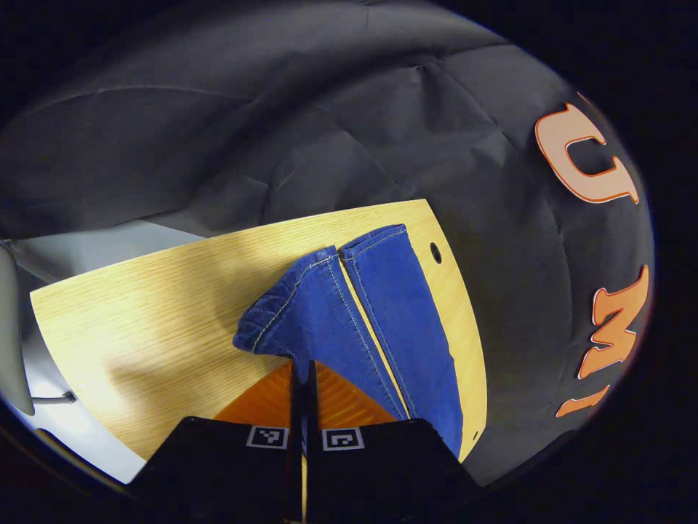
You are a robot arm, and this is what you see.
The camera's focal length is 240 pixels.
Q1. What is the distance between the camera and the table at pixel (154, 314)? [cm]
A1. 12.6

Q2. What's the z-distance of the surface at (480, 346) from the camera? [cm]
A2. 70.7

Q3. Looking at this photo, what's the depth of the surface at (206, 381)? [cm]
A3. 13.5

